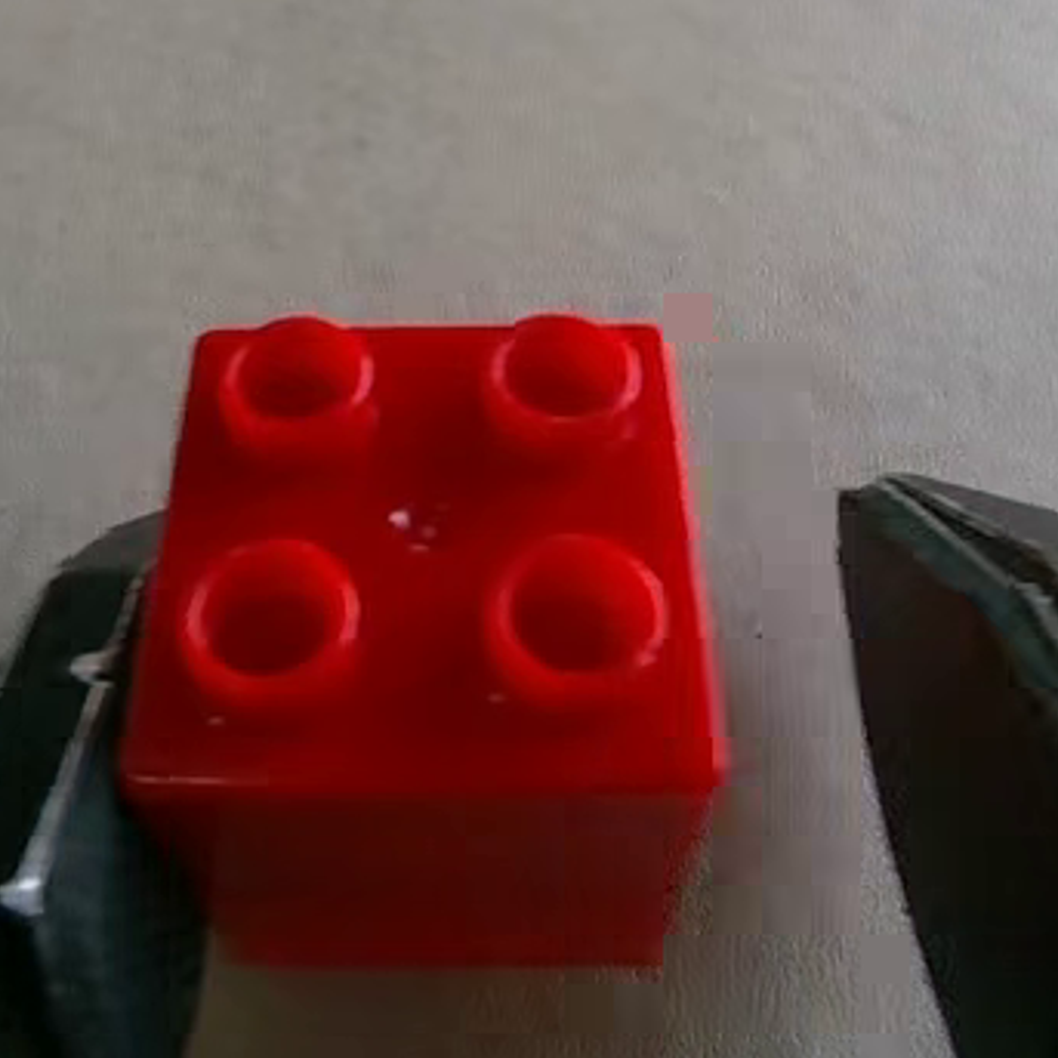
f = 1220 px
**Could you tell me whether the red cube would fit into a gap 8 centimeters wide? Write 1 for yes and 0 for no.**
1

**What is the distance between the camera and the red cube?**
About 6.7 centimeters from the camera.

